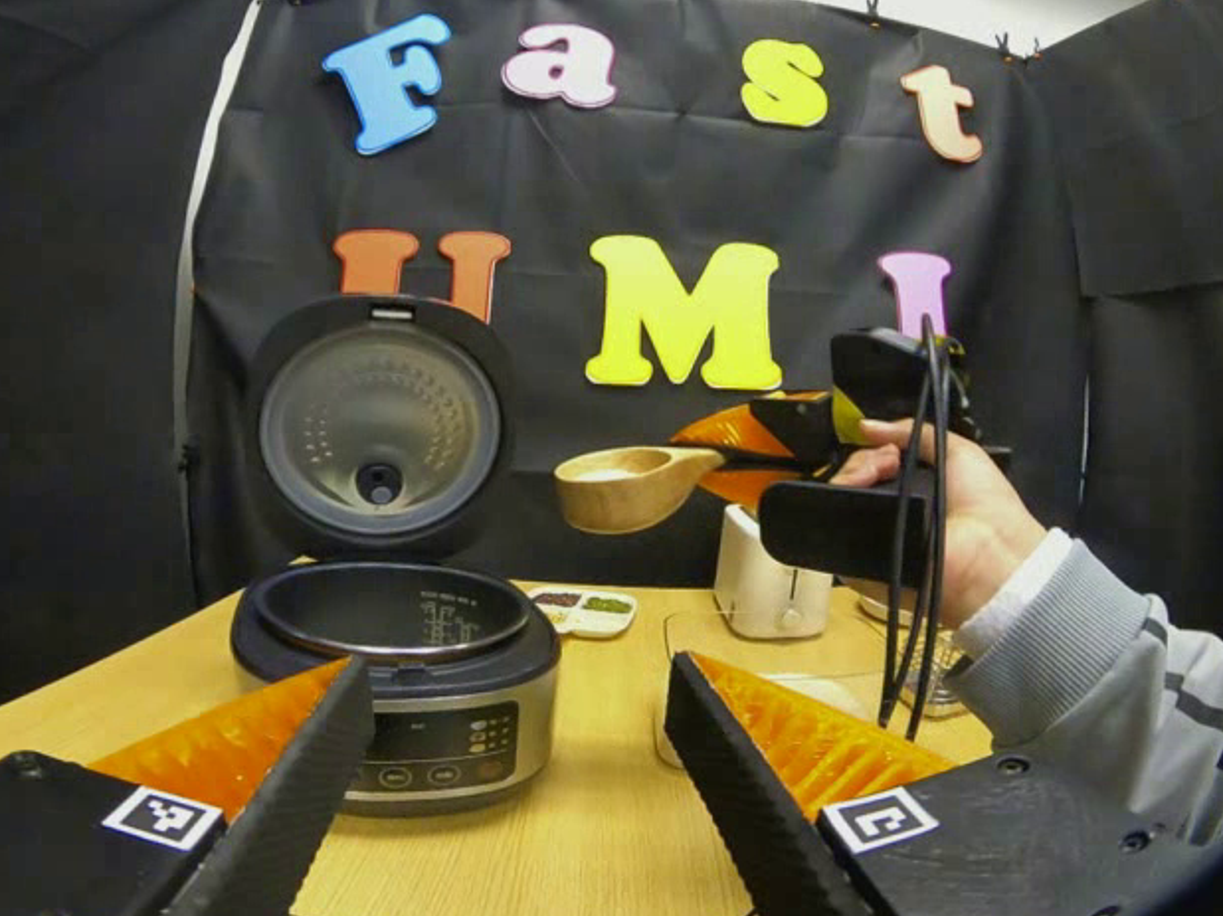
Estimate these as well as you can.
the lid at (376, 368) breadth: 8 in
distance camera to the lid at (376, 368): 19 in
